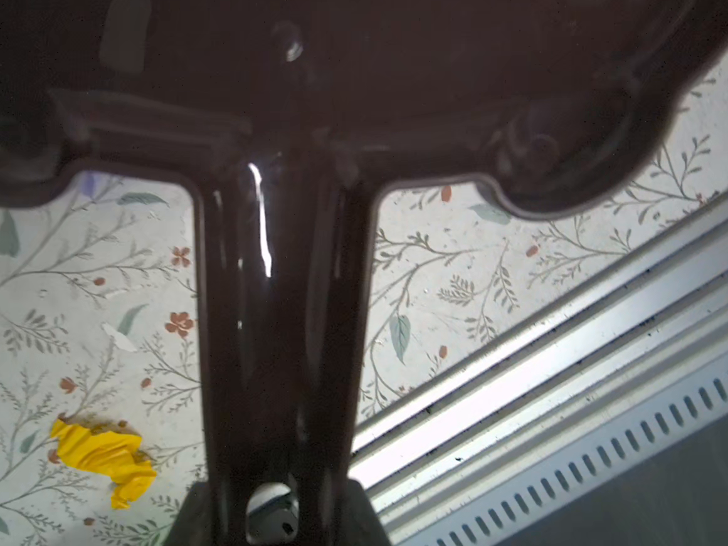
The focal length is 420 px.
Guess how far pixel (685, 478) is from the lens. Give it in meters. A rough figure will do. Leave out the unit.
Answer:
0.37
Compute the depth difference, pixel (509, 320) minus pixel (238, 488). Give it in meters. A rough figure will do. Leave out the unit.
Answer:
0.25
Do you think pixel (67, 361) or pixel (685, 197) is closer to the camera?
Answer:
pixel (67, 361)
What's the depth to pixel (525, 516), in meters? A rough figure will do. Leave out the unit.
Answer:
0.36
